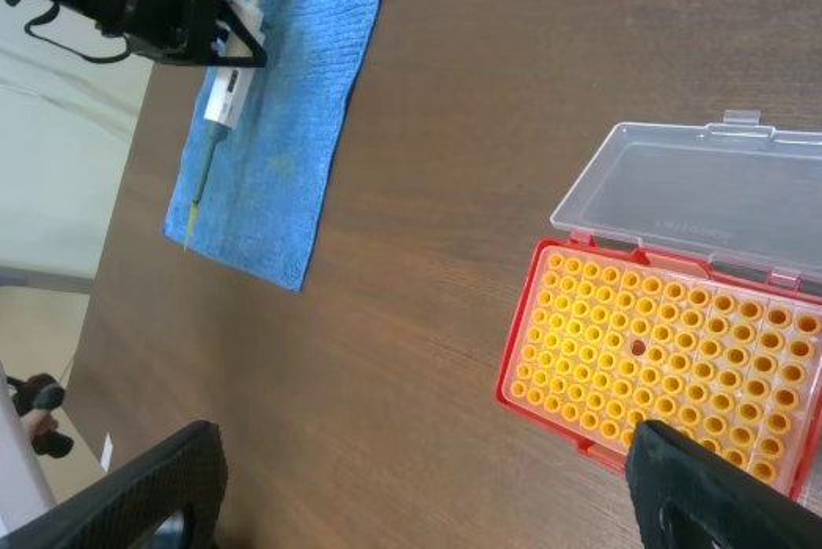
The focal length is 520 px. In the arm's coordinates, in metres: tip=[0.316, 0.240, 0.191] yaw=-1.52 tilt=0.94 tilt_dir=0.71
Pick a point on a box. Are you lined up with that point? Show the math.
Box: pixel (664, 368)
Spot straight below the gripper: (659, 417)
Error right in the picture ≈ 0.002 m
Error up in the picture ≈ 0.020 m
Picture right, in the arm's axes = (cos(yaw), sin(yaw)) = (cos(-1.52), sin(-1.52)) = (0.051, -0.999)
Picture up, in the arm's axes = (-sin(yaw), cos(yaw)) = (0.999, 0.051)
Move = error right × picture right + error up × picture up = 0.002 × (0.051, -0.999) + 0.020 × (0.999, 0.051) = (0.020, -0.001) m
Goal = tip + move = (0.316, 0.240) + (0.020, -0.001) = (0.336, 0.239) m
Length of the move = √(0.020² + (-0.001)²) = 0.02002 m
Lined up (within 0.02 m)? 0.02002 ≥ 0.02, so no
